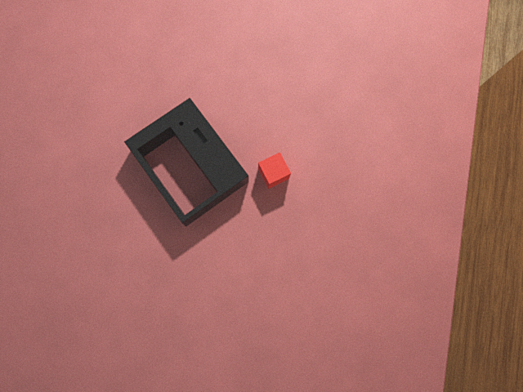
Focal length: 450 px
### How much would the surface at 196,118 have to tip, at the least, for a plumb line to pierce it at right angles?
~0°

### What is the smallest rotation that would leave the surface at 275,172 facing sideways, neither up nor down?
~90°

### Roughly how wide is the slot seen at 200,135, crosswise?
~0.7 cm

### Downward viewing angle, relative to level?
~79°

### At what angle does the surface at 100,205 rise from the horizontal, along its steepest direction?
~0°

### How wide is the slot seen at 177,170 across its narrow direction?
~4.8 cm

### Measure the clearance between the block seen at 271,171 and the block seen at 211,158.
~1.8 cm

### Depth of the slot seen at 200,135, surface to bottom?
~0.5 cm

